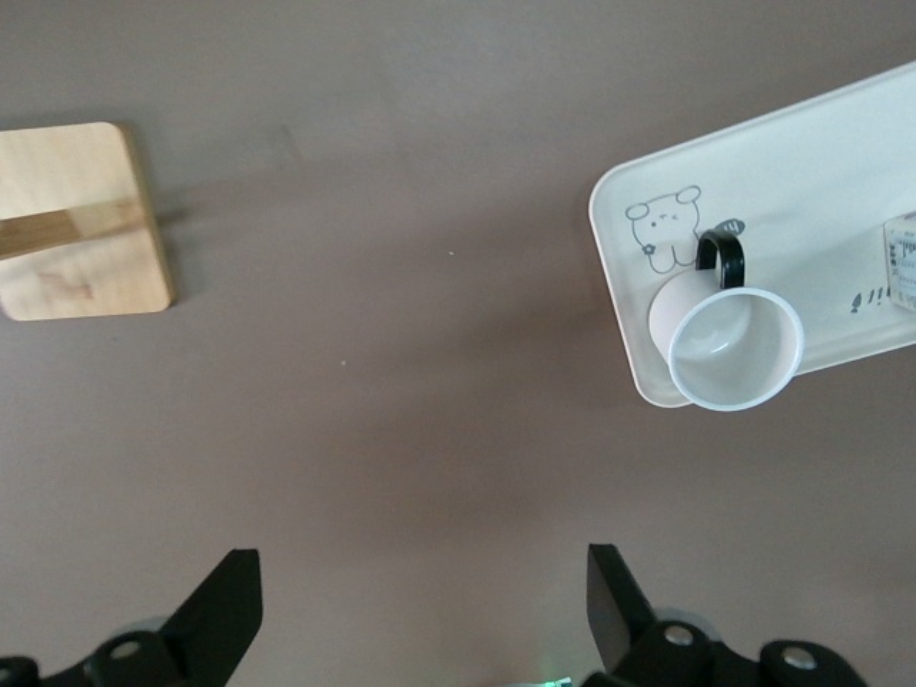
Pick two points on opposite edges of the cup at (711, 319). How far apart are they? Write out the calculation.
Actual size ≈ 11.5 cm
Endpoints: (677, 276), (773, 395)
Apparent size = √((773 − 677)² + (395 − 276)²) = 153 px
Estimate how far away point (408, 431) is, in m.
0.53
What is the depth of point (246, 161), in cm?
45.1
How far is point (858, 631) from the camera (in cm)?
58.5
